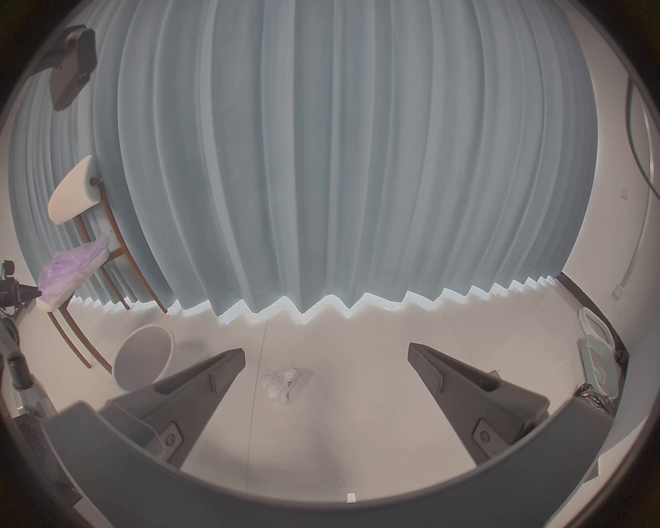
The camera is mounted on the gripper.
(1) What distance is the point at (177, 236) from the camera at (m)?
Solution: About 0.565 m from the camera.
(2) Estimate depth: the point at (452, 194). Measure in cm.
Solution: It's about 51.4 cm away.
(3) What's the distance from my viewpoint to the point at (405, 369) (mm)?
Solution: It's 536 mm away.
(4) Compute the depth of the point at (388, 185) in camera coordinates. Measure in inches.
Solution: About 19.9 in.
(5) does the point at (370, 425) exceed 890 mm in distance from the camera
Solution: no
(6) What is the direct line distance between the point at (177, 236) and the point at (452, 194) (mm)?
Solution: Just about 1028 mm.
